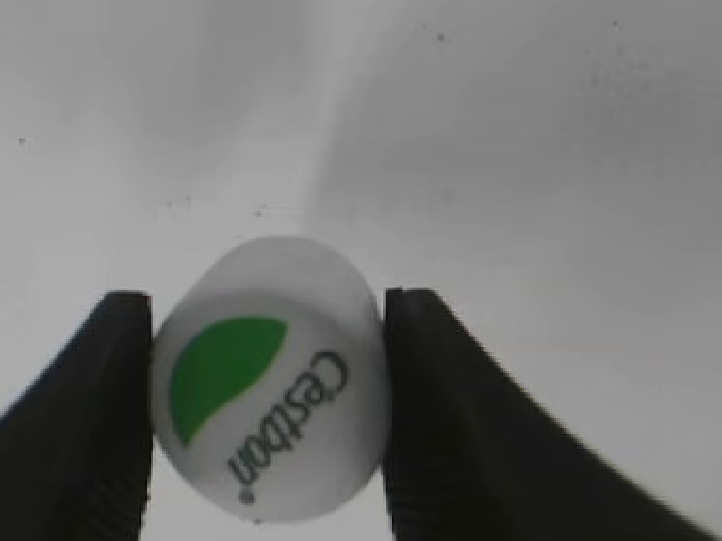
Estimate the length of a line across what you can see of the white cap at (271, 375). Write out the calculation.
True size ≈ 3.6 cm
Opposite edges: (271, 238), (271, 523)
Apparent size = 523 - 238 = 285 px
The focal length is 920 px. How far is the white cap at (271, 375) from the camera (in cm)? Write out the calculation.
Depth = focal length × true size / apparent size = 920 × 3.6 / 285 = 11.6 cm
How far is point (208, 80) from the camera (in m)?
0.142
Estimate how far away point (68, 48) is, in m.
0.140
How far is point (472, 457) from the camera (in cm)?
8.0
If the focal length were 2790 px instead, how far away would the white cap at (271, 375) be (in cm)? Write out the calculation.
Depth = focal length × true size / apparent size = 2790 × 3.6 / 285 = 35.2 cm
